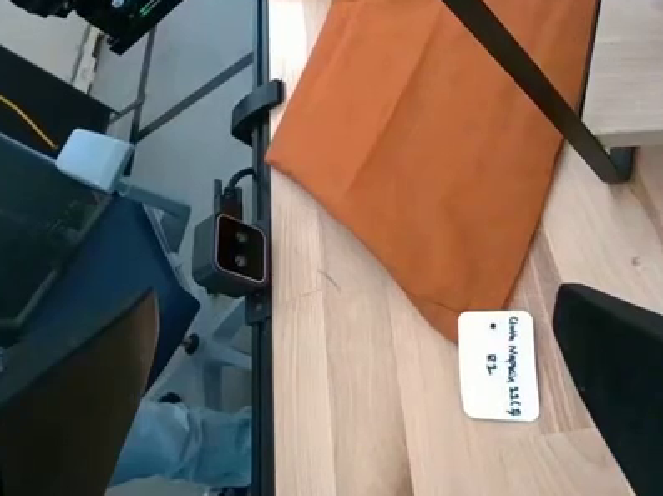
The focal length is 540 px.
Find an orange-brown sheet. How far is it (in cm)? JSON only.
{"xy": [418, 142], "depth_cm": 33.4}
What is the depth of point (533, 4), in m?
0.319
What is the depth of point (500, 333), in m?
0.254
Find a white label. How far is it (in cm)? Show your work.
Position in the image: (495, 334)
Opposite edges: (495, 311), (501, 419)
Size in the image = sqrt((501 - 495)**2 + (419 - 311)**2) = 108 px
True size ~ 4.9 cm
Depth = focal length * true size / size in the image = 540 * 4.9 / 108 = 24.5 cm
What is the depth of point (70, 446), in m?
0.075
